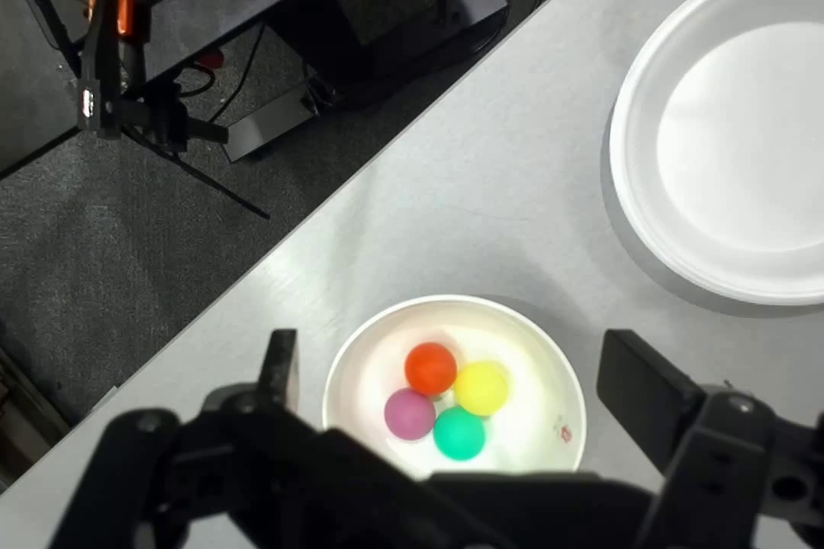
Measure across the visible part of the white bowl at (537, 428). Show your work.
Physical span ≈ 17.8 cm
Opposite edges: (324, 392), (576, 379)
Span in pixels = √((576 − 324)² + (392 − 379)²) = 252 px
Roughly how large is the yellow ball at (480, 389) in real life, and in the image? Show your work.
Physical span ≈ 3.9 cm
Opposite edges: (480, 361), (480, 415)
Span in pixels = 415 − 361 = 54 px
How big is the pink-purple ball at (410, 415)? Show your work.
Physical span ≈ 3.8 cm
Opposite edges: (386, 404), (432, 426)
Span in pixels = √((432 − 386)² + (426 − 404)²) = 51 px
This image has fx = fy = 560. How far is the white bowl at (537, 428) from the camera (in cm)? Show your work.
Depth = focal length × physical span / span in pixels = 560 × 17.8 / 252 = 39.6 cm
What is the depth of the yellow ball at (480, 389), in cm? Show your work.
Depth = focal length × physical span / span in pixels = 560 × 3.9 / 54 = 40.4 cm
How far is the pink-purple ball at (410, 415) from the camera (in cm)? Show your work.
Depth = focal length × physical span / span in pixels = 560 × 3.8 / 51 = 41.7 cm
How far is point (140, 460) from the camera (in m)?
0.098
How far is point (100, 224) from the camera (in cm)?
133.5
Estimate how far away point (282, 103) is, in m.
1.107
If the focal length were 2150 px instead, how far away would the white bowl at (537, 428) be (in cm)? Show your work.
Depth = focal length × physical span / span in pixels = 2150 × 17.8 / 252 = 151.9 cm
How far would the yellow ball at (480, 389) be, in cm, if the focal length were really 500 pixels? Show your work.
Depth = focal length × physical span / span in pixels = 500 × 3.9 / 54 = 36.1 cm
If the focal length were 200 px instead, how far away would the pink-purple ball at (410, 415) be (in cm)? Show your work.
Depth = focal length × physical span / span in pixels = 200 × 3.8 / 51 = 14.9 cm
